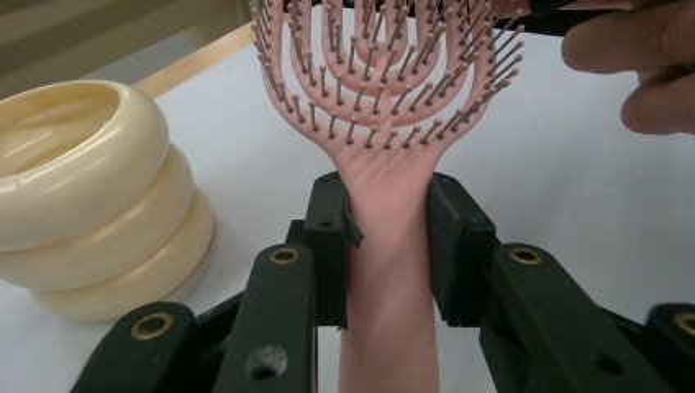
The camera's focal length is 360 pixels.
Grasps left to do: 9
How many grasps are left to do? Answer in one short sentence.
There are 9 grasps left to do.
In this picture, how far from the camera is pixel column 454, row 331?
17.9 cm
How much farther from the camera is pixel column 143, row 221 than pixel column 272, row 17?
7.8 cm
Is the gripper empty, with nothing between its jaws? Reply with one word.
No
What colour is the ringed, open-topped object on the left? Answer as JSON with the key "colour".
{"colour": "cream"}
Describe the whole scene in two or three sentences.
A dark two-jawed gripper holds a pink hairbrush by its handle, above a white surface. To the left is a cream-coloured, glossy object made of stacked rounded rings with an open top. Part of a person's hand shows at the upper right.
